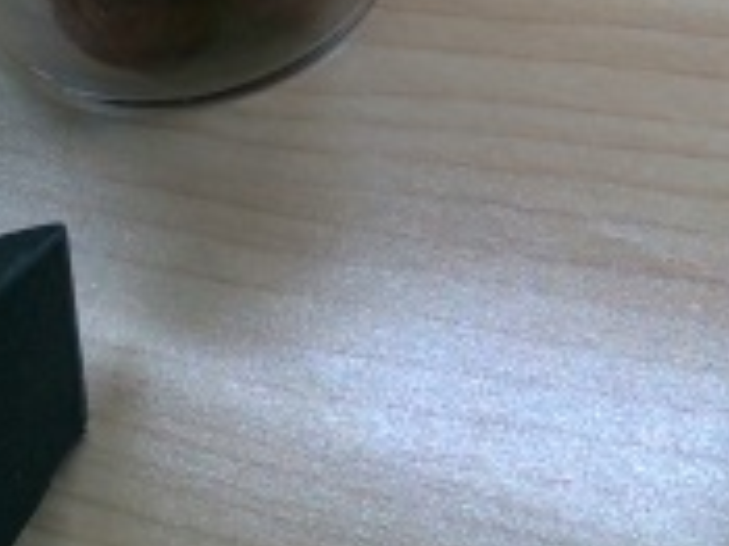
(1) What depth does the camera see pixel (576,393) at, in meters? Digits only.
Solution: 0.102
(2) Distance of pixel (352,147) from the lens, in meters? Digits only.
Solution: 0.116
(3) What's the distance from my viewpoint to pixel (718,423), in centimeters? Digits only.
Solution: 10.0
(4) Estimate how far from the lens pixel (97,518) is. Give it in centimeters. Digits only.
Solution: 9.8
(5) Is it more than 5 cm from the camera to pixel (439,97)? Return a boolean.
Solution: true
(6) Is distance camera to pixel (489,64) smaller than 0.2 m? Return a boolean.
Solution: true
